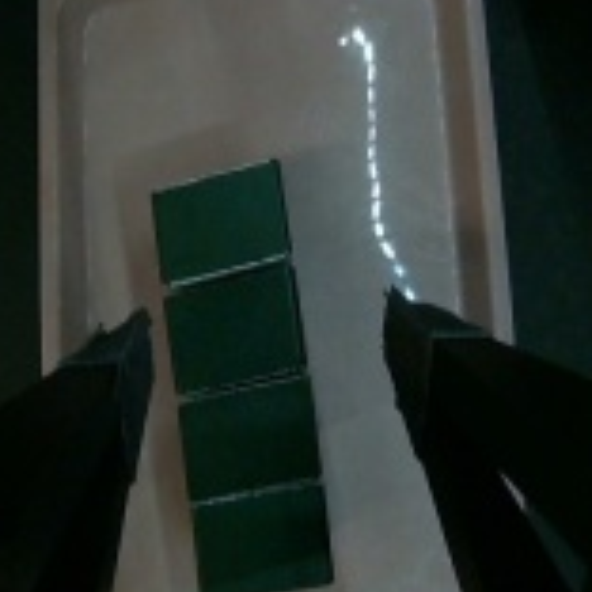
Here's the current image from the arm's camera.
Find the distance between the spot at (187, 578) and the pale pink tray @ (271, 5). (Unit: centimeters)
Around 15.1 centimetres
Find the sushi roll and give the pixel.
I can't see the sushi roll here.
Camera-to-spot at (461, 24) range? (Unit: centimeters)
Around 21.5 centimetres
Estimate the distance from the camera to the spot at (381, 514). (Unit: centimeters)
Around 20.3 centimetres
